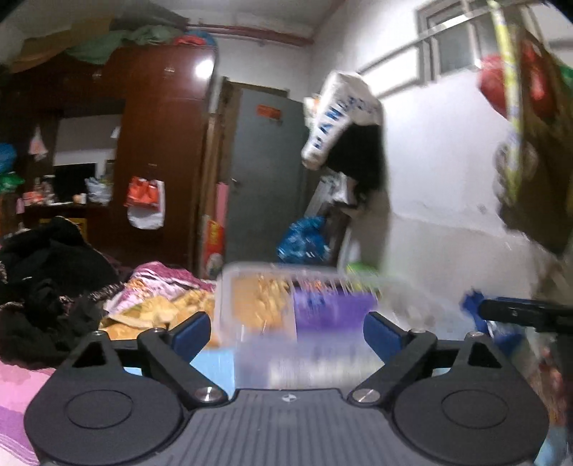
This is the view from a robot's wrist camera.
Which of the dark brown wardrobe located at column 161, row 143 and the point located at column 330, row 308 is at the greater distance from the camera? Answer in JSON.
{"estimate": "dark brown wardrobe"}
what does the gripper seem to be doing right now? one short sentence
It seems to be holding or reaching for a clear container.
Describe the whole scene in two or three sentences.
A cluttered room with pale walls, seen past two black gripper fingers at the bottom of the frame. A clear container with something purple in it sits just beyond the fingers, with piles of fabric to the left. Further back there's tall dark brown furniture, a grey door and various bags and clothes hanging up.
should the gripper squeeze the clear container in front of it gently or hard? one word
Gently
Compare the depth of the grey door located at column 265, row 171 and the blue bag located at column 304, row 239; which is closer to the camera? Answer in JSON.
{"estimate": "blue bag"}
